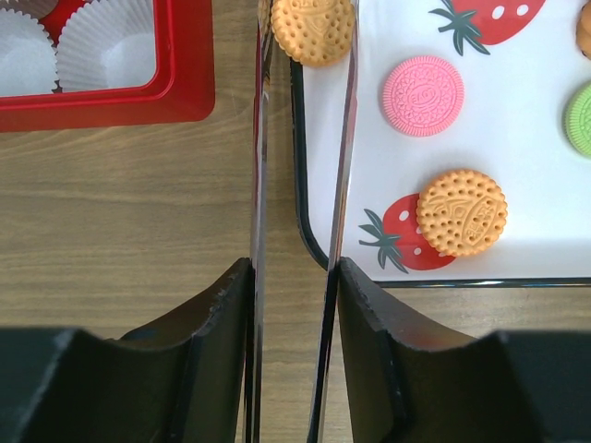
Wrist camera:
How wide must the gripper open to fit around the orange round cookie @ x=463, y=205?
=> About 47 millimetres.
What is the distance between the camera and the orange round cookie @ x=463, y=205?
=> About 196 millimetres.
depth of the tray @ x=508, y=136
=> About 202 millimetres.
